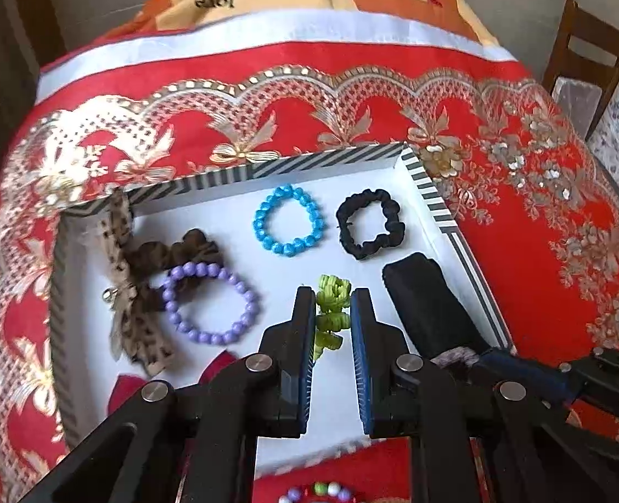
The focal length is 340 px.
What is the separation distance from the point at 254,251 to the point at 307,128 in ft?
0.482

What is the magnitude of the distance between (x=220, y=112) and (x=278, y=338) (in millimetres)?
287

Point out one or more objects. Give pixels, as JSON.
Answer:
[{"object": "lime-green ribbon strand", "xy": [332, 318]}]

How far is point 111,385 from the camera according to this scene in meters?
0.211

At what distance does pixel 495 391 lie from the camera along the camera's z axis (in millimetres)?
67

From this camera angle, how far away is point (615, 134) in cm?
84.6

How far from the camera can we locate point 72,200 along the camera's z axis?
28.2 cm

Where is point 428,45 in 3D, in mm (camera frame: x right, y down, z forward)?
(155, -268, 365)

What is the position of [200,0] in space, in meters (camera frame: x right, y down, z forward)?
(-0.142, -0.305, 0.319)

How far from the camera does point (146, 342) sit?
0.213 meters

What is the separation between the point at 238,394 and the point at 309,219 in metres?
0.228

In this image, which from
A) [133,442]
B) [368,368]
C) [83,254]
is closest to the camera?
[133,442]

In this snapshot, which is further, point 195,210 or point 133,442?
point 195,210

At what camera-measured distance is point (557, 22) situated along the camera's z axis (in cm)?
63.1

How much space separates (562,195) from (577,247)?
0.077 meters

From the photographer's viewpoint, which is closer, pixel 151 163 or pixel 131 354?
pixel 131 354

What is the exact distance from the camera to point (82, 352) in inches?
8.40

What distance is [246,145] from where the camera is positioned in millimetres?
324
